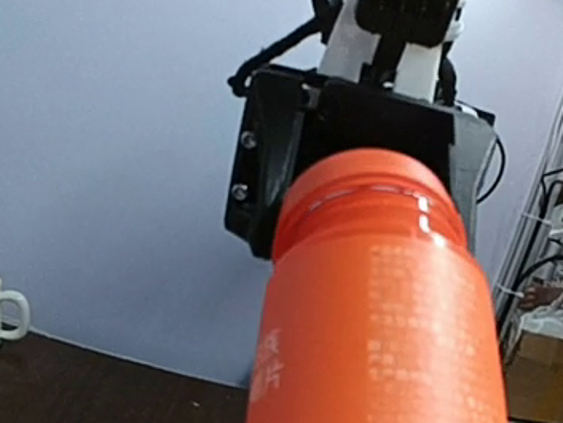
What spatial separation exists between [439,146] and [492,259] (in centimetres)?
59.0

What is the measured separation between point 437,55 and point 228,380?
65.2cm

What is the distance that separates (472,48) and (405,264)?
0.674m

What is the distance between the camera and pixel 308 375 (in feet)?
0.281

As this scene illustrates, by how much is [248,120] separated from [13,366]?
549 millimetres

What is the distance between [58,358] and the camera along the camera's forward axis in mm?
640

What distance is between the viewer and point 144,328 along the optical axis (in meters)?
0.745

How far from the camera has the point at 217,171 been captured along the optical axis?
71.3cm

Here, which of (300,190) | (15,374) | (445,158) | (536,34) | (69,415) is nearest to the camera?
(300,190)

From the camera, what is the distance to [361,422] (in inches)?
2.99

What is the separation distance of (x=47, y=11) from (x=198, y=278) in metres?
0.433

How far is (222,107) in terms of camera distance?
0.699 metres

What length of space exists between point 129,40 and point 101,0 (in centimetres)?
7.3

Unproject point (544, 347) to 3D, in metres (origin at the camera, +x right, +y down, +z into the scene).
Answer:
(0.409, 0.210, 0.750)

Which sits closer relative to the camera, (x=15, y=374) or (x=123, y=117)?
(x=15, y=374)

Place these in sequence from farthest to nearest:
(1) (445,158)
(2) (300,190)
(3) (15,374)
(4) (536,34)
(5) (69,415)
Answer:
(4) (536,34), (3) (15,374), (5) (69,415), (1) (445,158), (2) (300,190)

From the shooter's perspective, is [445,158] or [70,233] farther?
[70,233]

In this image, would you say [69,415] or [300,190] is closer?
[300,190]

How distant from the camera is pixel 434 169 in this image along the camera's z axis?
20.3cm

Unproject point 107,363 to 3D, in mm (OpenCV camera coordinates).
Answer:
(-233, 192, 666)

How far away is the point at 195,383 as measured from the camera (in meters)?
0.681

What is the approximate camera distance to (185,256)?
0.730m

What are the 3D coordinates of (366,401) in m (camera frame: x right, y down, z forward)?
(0.013, 0.029, 0.078)
